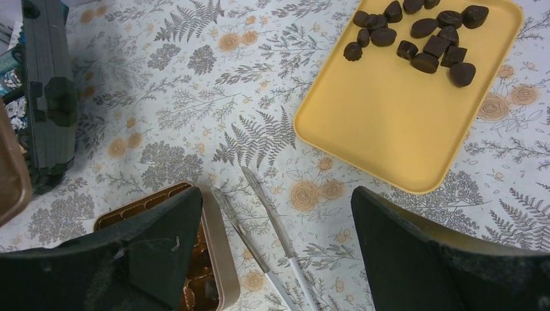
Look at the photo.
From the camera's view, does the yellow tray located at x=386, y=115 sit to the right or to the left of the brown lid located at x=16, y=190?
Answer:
Right.
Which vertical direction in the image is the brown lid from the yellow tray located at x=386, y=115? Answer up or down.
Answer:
Down.
